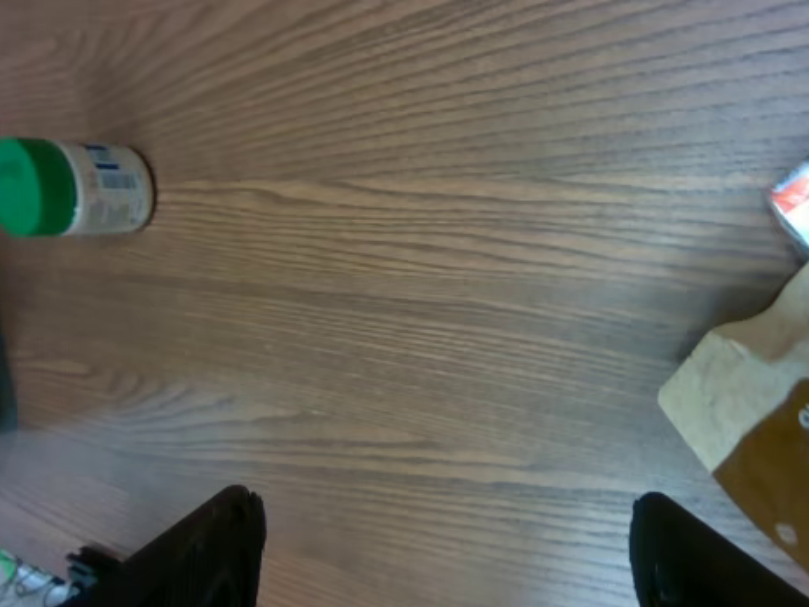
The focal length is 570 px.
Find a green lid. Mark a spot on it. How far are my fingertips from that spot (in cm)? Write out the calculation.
Where the fingertips would meet: at (457, 519), depth ~ 9.5 cm
Green lid: at (28, 173), depth ~ 36.6 cm
Forward = object depth - fingertip depth = 36.6 - 9.5 = 27.1 cm
Right of the fingertips ~ -28.1 cm
Down from the fingertips ~ -12.5 cm
Total distance = sqrt(forward**2 + right**2 + down**2) = sqrt(27.1**2 + (-28.1)**2 + (-12.5)**2) = 41.0 cm
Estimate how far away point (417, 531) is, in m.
0.38
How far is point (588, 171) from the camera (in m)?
0.29
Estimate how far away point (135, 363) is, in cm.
49.1
